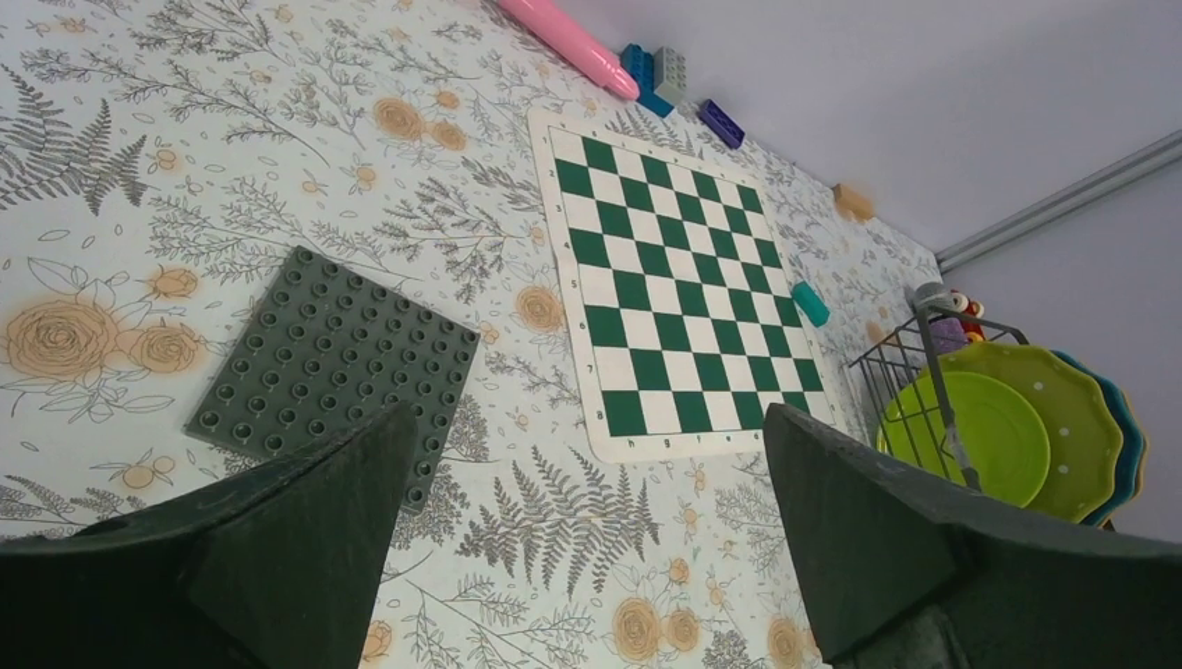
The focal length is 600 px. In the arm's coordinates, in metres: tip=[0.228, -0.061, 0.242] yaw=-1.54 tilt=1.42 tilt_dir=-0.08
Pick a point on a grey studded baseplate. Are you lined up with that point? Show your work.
Grey studded baseplate: at (346, 351)
Where the gripper would land if it went straight down: (347, 553)
Offset right in the image ~ -0.025 m
Offset up in the image ~ 0.111 m
Image right, in the arm's axes = (cos(yaw), sin(yaw)) = (cos(-1.54), sin(-1.54)) = (0.031, -1.000)
Image up, in the arm's axes = (-sin(yaw), cos(yaw)) = (1.000, 0.031)
Move = offset right * image right + offset up * image up = -0.025 * (0.031, -1.000) + 0.111 * (1.000, 0.031) = (0.110, 0.028) m
Target = tip + move = (0.228, -0.061) + (0.110, 0.028) = (0.338, -0.033) m
Distance to move = sqrt(0.110**2 + 0.028**2) = 0.114 m
Lined up (within 0.02 m)? 0.114 >= 0.02, so no
